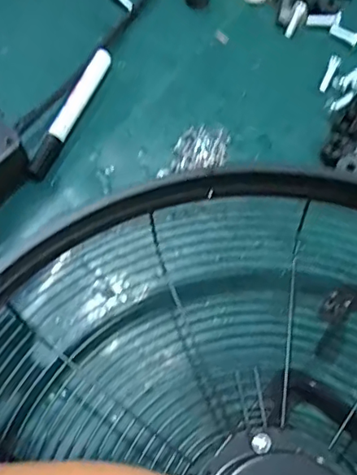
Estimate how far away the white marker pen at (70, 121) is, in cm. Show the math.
Edge pixels: (107, 49), (30, 178)
Physical size across the view ≈ 14.0 cm
Apparent size = sqrt((107 - 30)^2 + (178 - 49)^2) = 150 px
Focal length ≈ 540 px
Distance from the camera = focal length * physical size / apparent size = 540 * 14.0 / 150 = 50.4 cm
